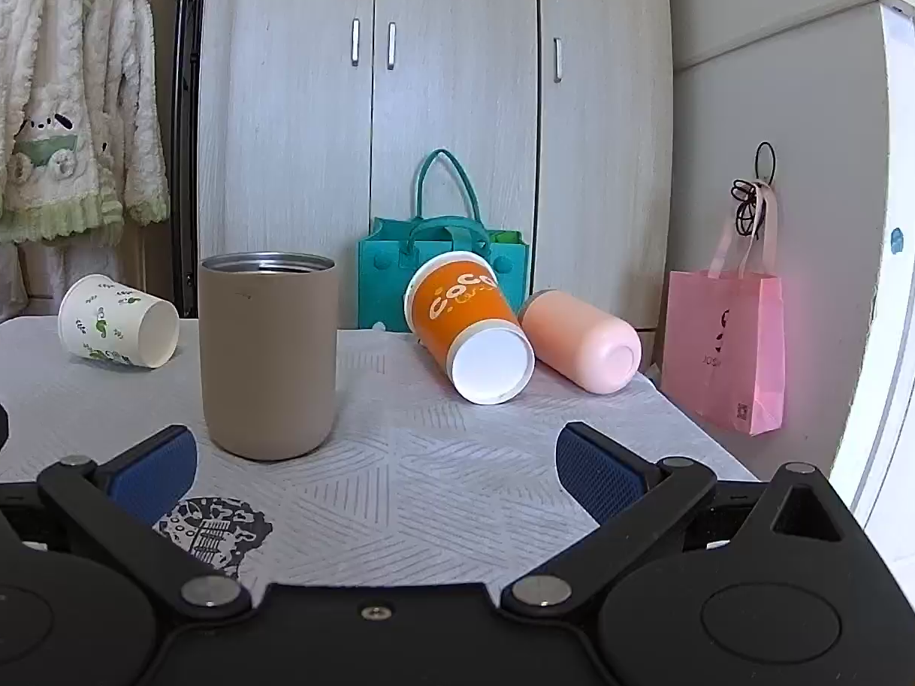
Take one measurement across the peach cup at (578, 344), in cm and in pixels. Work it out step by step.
Real size ≈ 5.7 cm
Opposite edges: (563, 376), (596, 308)
Size in the image = sqrt((596 - 563)^2 + (376 - 308)^2) = 76 px
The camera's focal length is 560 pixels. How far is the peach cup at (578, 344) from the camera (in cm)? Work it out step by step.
Distance from the camera = focal length * real size / size in the image = 560 * 5.7 / 76 = 42.0 cm
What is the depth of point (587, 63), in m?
1.07
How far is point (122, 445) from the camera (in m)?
0.29
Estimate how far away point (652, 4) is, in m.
1.04
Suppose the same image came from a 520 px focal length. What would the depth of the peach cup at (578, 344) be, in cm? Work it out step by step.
Distance from the camera = focal length * real size / size in the image = 520 * 5.7 / 76 = 39.0 cm
